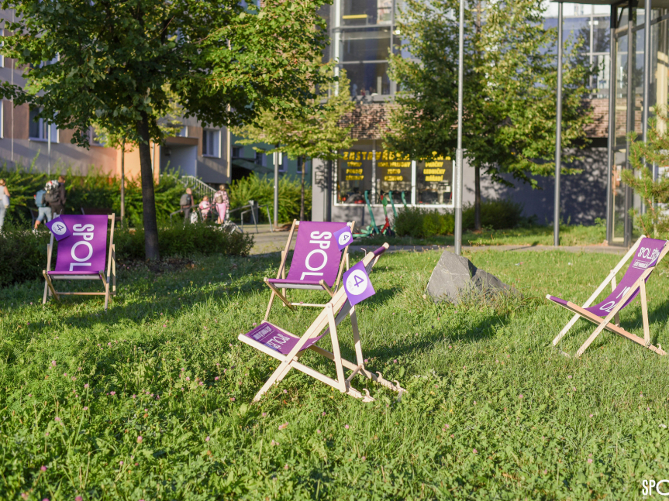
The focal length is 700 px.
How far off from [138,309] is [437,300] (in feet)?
10.2

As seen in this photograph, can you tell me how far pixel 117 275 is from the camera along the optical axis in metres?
9.66

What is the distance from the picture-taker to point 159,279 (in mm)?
9325

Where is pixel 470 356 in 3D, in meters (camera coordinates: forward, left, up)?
(5.29, -1.04, -0.81)

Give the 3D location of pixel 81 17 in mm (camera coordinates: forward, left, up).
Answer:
(9545, 3438, 3175)

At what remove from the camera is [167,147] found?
34.5 m

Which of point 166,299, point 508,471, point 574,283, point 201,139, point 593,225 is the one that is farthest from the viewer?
point 201,139

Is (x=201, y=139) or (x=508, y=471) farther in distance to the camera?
(x=201, y=139)

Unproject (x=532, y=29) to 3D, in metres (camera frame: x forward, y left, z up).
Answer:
(19.19, -5.46, 6.10)

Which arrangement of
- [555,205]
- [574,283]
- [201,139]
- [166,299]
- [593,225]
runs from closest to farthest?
1. [166,299]
2. [574,283]
3. [555,205]
4. [593,225]
5. [201,139]

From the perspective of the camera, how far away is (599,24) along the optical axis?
23834 mm

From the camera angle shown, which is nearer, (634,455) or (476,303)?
(634,455)

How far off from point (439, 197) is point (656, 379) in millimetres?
20143

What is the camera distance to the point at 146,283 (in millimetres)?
8943

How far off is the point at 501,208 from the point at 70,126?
15199mm

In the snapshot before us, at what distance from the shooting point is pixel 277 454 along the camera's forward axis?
3.47 metres

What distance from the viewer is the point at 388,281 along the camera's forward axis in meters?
9.03

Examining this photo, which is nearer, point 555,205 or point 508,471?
point 508,471

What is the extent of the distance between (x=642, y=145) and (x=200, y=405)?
27.0 feet

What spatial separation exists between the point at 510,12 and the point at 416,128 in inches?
164

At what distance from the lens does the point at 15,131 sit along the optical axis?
26.7 meters

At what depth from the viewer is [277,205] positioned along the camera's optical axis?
2604cm

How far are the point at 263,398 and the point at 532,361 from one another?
2.14 meters
